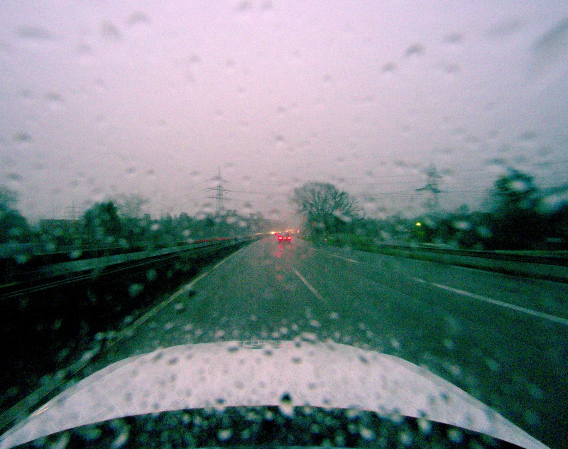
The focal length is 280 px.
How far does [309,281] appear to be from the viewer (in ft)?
30.1

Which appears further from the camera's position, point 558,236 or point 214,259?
point 558,236

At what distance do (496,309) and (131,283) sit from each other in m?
8.94

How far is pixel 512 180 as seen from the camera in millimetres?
49713

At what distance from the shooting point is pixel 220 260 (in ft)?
52.8

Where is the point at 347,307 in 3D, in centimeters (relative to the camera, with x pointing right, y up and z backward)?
(127, -172, -608)

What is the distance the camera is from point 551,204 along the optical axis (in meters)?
46.7

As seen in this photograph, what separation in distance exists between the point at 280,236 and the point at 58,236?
2819cm

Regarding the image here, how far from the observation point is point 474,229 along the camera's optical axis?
168 feet

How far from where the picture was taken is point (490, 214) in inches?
2283

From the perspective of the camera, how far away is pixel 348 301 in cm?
656

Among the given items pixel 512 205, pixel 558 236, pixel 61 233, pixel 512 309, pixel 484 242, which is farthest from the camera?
pixel 512 205

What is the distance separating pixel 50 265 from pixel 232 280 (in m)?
5.45

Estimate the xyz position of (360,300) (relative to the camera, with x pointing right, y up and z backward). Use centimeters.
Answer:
(169, -172, -672)

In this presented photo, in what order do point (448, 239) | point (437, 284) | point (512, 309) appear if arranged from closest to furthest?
point (512, 309), point (437, 284), point (448, 239)

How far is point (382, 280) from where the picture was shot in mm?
9767

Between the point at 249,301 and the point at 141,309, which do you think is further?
the point at 249,301

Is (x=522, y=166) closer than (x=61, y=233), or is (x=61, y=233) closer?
(x=61, y=233)

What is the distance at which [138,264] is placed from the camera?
816 cm

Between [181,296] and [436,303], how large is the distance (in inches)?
233

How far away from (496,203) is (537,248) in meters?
13.3

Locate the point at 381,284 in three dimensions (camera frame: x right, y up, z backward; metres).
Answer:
(2.85, -1.78, -8.90)

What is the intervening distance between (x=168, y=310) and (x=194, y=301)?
896mm
